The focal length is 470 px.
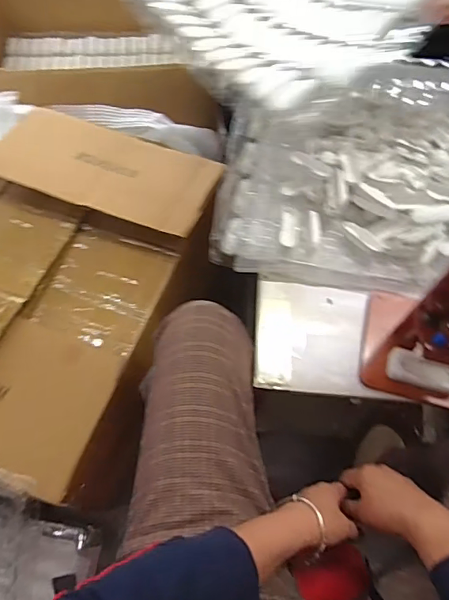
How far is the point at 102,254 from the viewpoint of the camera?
797mm

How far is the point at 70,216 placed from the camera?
0.822 metres

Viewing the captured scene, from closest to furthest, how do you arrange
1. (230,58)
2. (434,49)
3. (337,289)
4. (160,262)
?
1. (230,58)
2. (337,289)
3. (160,262)
4. (434,49)

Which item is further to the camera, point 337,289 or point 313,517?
point 337,289

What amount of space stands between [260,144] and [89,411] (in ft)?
1.642

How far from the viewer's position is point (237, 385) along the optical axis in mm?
559

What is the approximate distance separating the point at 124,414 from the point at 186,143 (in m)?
0.533

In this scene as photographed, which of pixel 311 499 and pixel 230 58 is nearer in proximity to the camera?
pixel 311 499

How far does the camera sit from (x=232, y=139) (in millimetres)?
737

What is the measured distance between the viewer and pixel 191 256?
31.23 inches

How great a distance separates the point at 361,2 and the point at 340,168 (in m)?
0.227

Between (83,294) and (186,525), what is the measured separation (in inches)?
16.24

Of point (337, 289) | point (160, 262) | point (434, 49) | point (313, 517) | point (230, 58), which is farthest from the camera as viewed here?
point (434, 49)

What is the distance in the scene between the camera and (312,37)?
24.00 inches

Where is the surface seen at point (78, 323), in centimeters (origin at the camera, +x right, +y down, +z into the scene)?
(-22.8, 3.2, 74.6)

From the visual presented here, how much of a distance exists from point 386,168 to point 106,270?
470mm

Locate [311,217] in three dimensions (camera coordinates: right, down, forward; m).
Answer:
(0.126, -0.122, 0.659)

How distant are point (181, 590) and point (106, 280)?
0.498 meters

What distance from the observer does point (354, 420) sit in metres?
0.963

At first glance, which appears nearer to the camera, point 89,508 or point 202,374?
point 202,374

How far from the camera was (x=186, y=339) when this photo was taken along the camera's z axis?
562mm

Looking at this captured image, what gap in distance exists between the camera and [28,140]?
2.778ft

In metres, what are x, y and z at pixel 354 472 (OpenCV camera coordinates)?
(0.158, 0.204, 0.580)
